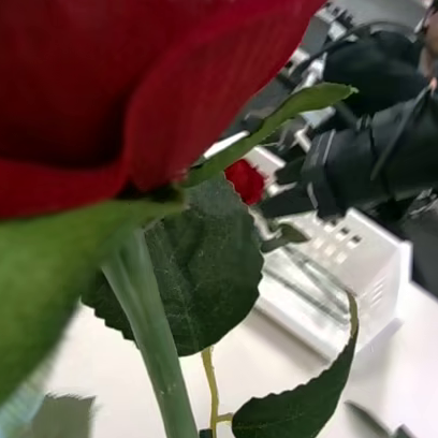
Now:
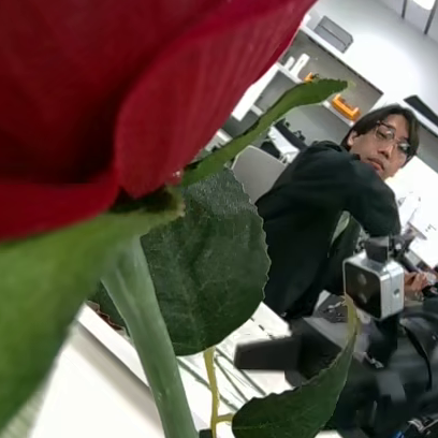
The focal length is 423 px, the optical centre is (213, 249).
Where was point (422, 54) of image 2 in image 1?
out of view
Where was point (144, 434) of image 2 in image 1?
[241, 337]
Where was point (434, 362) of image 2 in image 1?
out of view
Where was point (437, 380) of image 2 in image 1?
out of view
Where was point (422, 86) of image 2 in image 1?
out of view
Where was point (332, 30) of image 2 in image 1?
out of view
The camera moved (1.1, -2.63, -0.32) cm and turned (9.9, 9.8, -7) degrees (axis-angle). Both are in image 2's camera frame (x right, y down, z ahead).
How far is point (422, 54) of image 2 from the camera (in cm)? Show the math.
In image 1: out of view, so can't triangulate
Depth ≈ 469.8 cm
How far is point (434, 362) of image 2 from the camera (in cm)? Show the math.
In image 1: out of view, so can't triangulate
Depth ≈ 33.1 cm
